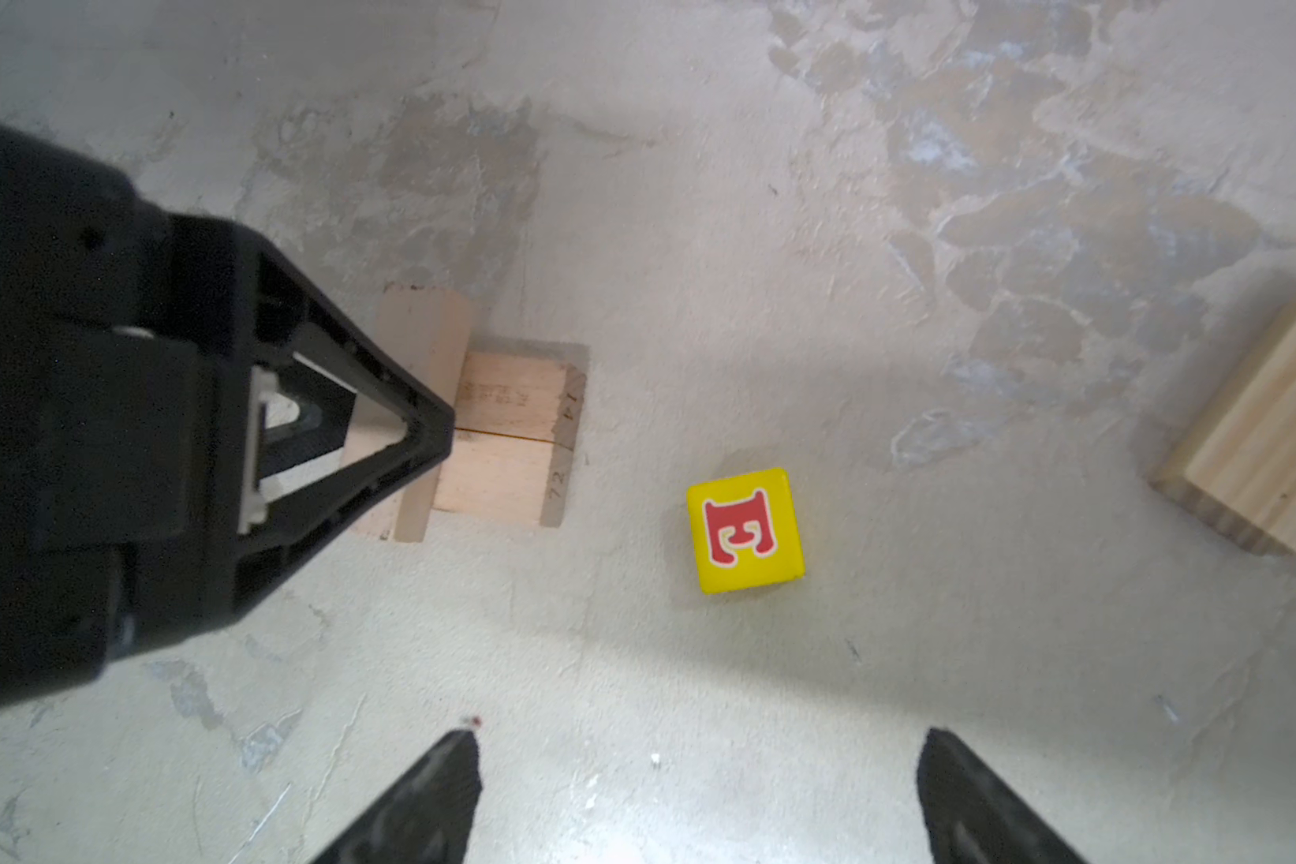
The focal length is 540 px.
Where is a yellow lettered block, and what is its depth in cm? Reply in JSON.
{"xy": [747, 547], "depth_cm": 14.5}
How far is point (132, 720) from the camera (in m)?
0.201
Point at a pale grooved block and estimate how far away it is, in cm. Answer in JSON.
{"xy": [1294, 399], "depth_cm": 13.0}
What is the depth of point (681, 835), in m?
0.156
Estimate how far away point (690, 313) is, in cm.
18.0
